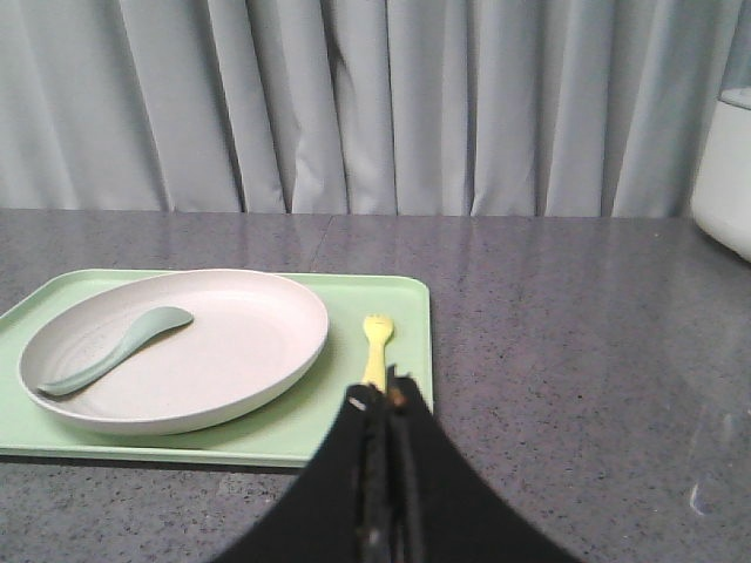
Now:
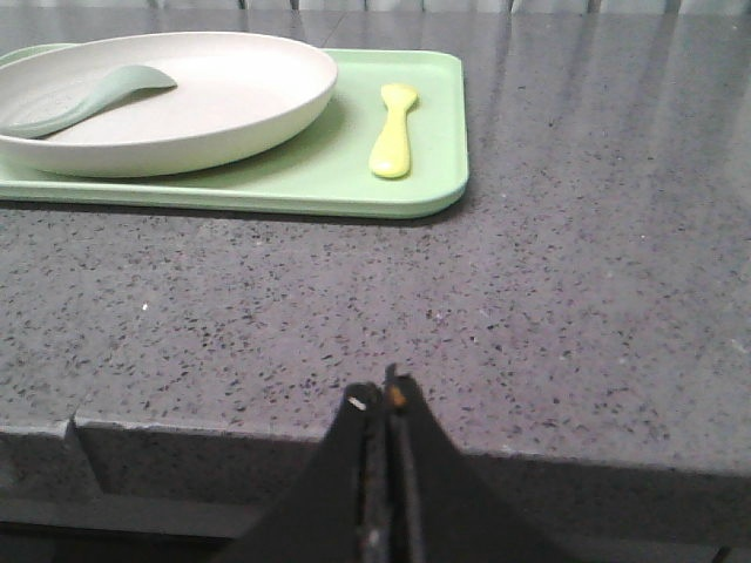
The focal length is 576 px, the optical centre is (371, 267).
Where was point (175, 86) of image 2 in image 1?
[193, 320]
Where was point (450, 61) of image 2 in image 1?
[418, 286]
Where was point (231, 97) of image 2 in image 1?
[239, 330]
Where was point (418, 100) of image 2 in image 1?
[393, 331]
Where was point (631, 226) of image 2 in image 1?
[562, 476]
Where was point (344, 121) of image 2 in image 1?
[334, 353]
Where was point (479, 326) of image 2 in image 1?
out of view
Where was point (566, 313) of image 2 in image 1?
out of view
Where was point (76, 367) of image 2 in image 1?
out of view
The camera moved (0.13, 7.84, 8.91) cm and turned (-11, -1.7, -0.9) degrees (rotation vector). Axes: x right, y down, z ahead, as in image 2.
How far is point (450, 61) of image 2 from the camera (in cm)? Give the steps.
Match in image 1: (418, 286)
Lens distortion: small
Corrected for the turn = (418, 286) rotated by (11, 1.7, 0.9) degrees = (437, 175)
Shift in y = 175 - 61 = 114 px
Pixels from centre = 175 - 267 = -92 px
Depth = (focal length * move down - pixels from centre * move ahead) / shift = (576 * 7.84 - (-92) * 8.91) / 114 = (4515.84 - (-819.72)) / 114 = 5335.56 / 114 = 46.8 cm
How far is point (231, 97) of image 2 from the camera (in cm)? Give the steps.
Match in image 1: (239, 330)
Lens distortion: small
Corrected for the turn = (239, 330) rotated by (11, 1.7, 0.9) degrees = (257, 217)
Shift in y = 217 - 97 = 120 px
Pixels from centre = 217 - 267 = -50 px
Depth = (focal length * move down - pixels from centre * move ahead) / shift = (576 * 7.84 - (-50) * 8.91) / 120 = (4515.84 - (-445.5)) / 120 = 4961.34 / 120 = 41.3 cm
